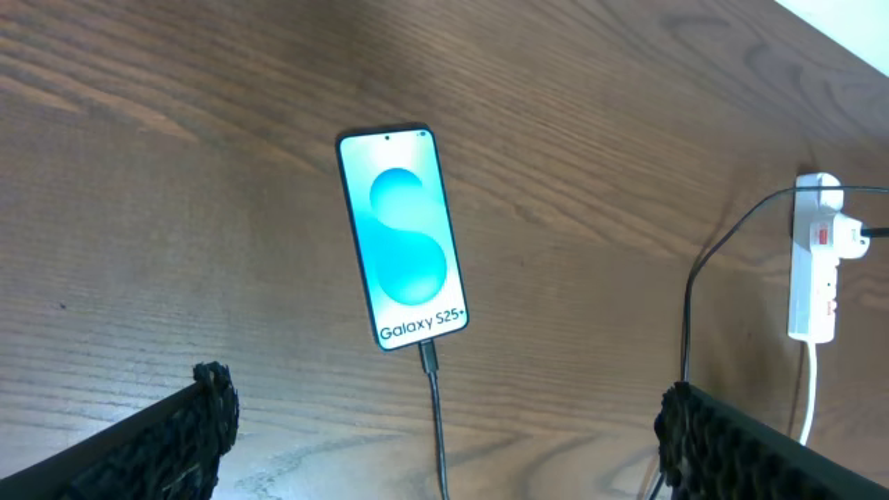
In reality, the phone at x=391, y=168 is 7.3 cm wide.
Of the white adapter at x=828, y=240 and the phone at x=391, y=168, the one nearer the lens is the phone.
Lengthwise, the phone at x=391, y=168 comes in at around 16.1 cm.
